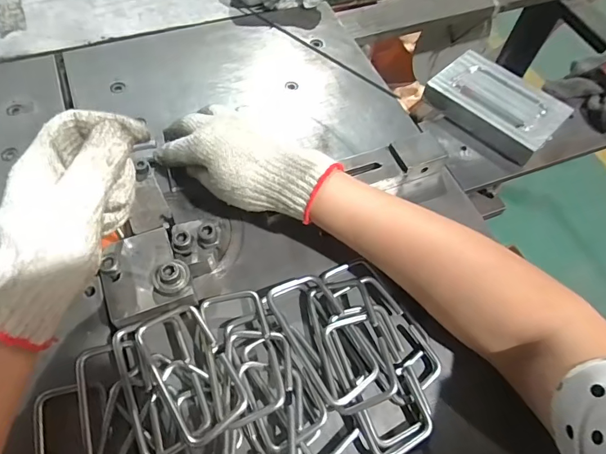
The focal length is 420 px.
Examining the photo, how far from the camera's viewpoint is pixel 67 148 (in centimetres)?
26.5

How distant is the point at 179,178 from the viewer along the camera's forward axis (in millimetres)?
425

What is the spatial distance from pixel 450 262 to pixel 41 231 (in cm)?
27.7

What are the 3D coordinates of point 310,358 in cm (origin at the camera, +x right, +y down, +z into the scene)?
(0.6, 10.4, 32.9)

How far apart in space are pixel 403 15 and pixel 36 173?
0.556 metres

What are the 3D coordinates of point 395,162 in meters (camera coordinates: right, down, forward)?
(0.093, -0.066, 0.425)

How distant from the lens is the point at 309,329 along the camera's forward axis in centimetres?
35.3

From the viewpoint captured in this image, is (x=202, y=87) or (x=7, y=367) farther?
(x=202, y=87)

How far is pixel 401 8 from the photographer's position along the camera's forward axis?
0.630 meters

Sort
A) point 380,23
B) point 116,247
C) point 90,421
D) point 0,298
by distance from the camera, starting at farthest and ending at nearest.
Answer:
point 380,23 > point 116,247 > point 90,421 > point 0,298

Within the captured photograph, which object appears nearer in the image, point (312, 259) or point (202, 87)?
point (312, 259)

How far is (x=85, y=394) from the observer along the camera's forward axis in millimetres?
311

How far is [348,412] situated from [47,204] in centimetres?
24.7

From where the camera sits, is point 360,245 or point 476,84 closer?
point 360,245

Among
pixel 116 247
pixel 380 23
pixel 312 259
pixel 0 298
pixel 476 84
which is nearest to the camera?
pixel 0 298

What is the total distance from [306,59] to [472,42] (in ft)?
1.331

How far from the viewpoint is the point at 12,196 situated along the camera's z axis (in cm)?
25.5

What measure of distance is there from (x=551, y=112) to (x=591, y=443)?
37.3 cm

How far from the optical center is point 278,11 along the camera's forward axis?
1.940 feet

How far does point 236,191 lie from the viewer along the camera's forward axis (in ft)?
1.177

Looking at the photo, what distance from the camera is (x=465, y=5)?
2.113ft

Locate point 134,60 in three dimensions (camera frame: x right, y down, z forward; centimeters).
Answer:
(-20.3, -20.1, 51.3)

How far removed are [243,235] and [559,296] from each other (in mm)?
264
